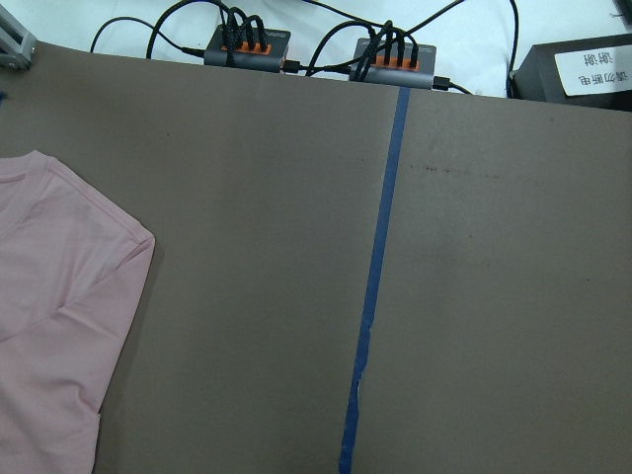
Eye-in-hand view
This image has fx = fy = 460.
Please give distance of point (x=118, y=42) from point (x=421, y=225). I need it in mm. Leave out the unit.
464
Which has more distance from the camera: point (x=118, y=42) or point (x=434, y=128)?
point (x=118, y=42)
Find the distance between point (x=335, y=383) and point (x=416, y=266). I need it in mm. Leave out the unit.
119
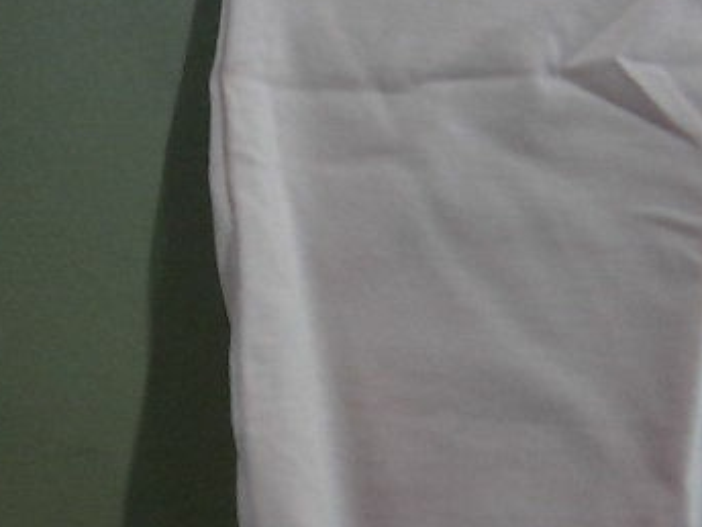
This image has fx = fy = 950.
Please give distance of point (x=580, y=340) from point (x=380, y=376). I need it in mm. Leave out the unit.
40
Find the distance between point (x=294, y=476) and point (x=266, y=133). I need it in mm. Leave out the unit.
63
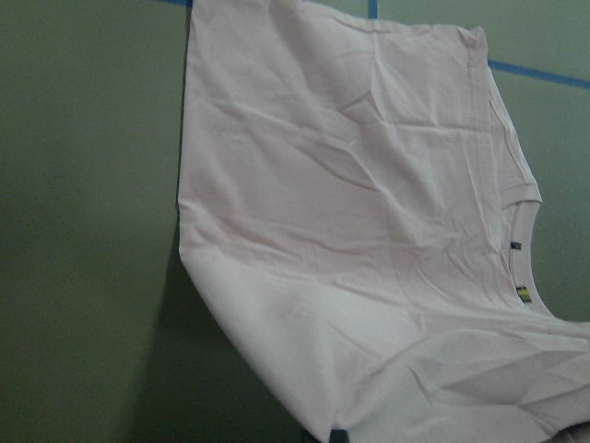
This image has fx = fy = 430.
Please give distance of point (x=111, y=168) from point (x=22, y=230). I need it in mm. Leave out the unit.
81
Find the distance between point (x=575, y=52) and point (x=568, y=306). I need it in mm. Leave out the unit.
299
